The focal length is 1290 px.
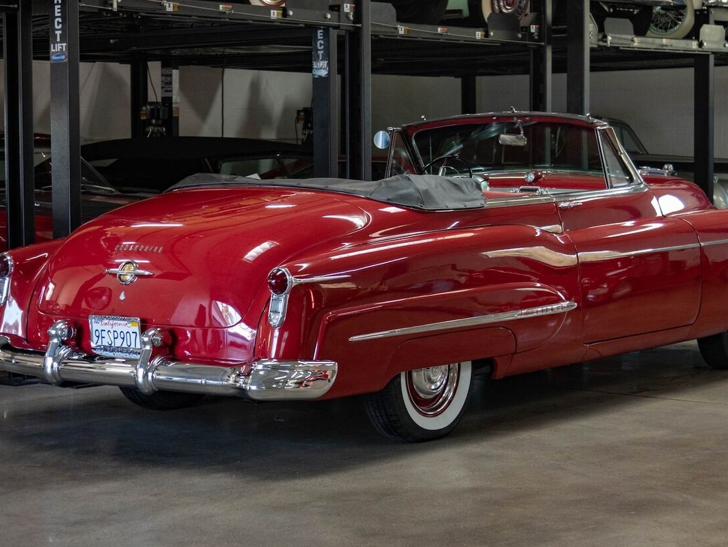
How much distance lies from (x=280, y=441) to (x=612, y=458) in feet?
4.68

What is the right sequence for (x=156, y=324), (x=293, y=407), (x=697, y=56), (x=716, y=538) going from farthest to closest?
(x=697, y=56), (x=293, y=407), (x=156, y=324), (x=716, y=538)

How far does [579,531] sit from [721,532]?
46 cm

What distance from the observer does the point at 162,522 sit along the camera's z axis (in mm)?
4376

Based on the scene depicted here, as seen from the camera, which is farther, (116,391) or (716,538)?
(116,391)

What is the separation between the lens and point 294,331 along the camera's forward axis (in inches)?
189

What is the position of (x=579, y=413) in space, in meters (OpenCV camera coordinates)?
(1.03, 0.67, 6.18)

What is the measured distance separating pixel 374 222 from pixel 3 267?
5.59 feet

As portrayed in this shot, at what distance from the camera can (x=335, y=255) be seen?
496cm

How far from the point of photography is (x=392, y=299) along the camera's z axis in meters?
5.07

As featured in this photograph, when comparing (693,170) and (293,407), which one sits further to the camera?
(693,170)

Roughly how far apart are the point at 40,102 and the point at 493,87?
641cm

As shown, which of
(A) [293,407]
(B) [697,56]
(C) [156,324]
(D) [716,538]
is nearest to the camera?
(D) [716,538]

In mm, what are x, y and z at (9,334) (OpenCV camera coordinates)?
(-1526, 264, 5591)

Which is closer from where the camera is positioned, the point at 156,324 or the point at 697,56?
the point at 156,324

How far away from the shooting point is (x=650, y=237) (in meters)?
6.34

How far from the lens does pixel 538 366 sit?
582 centimetres

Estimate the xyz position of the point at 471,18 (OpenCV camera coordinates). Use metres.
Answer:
(0.92, -2.16, 10.94)

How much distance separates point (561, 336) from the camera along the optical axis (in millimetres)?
5814

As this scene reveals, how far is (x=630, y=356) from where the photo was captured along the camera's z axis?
795 centimetres

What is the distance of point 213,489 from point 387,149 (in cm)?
316

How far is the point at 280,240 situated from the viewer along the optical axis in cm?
507

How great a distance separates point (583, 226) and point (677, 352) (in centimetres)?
228
